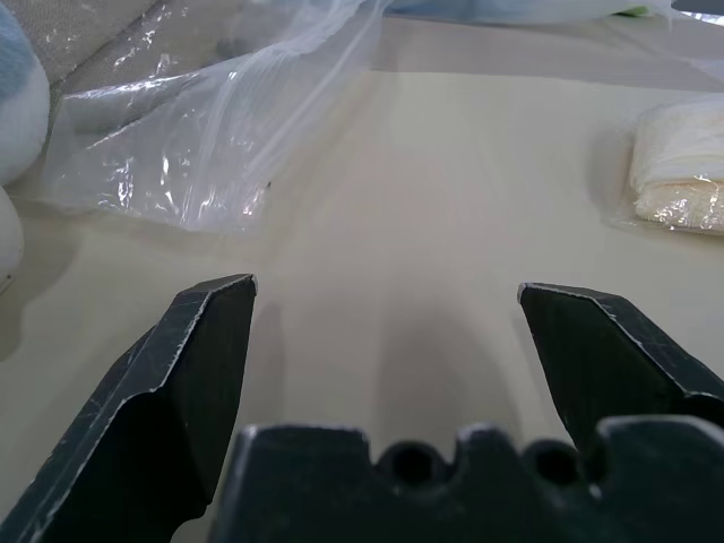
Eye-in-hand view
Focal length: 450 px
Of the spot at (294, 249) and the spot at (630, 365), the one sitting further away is the spot at (294, 249).
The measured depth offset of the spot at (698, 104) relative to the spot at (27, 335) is 2 inches.
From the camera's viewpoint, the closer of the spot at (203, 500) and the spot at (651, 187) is the spot at (203, 500).
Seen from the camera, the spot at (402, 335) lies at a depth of 5 inches.
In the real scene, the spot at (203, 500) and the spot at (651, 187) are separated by 7 inches, point to point.
